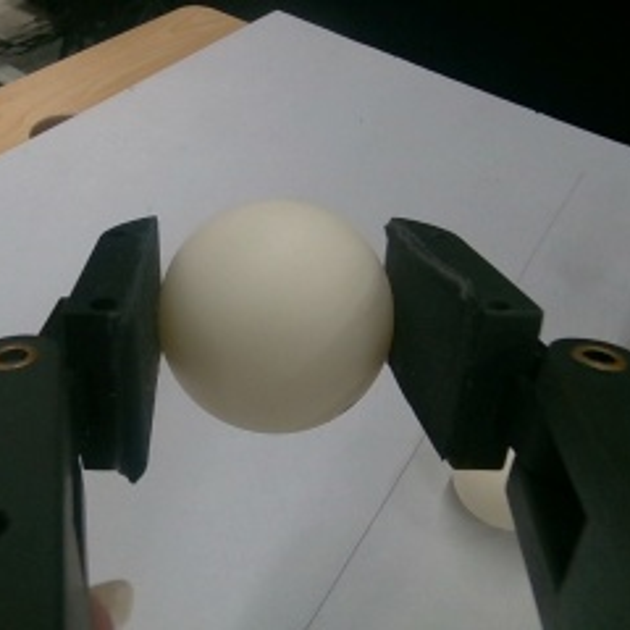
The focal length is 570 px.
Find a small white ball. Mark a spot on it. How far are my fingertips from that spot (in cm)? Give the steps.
Where the fingertips would meet: pixel (261, 290), depth ≈ 10.8 cm
Small white ball: pixel (276, 308), depth ≈ 9.7 cm
Forward = object depth - fingertip depth = 9.7 - 10.8 = -1.1 cm
Right of the fingertips ≈ 0.2 cm
Down from the fingertips ≈ 0.3 cm
Straight-line distance = sqrt(forward^2 + right^2 + down^2) = sqrt((-1.1)^2 + 0.2^2 + 0.3^2) = 1.2 cm
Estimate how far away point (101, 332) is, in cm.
8.0
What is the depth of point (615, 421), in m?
0.065
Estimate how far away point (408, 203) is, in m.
0.363
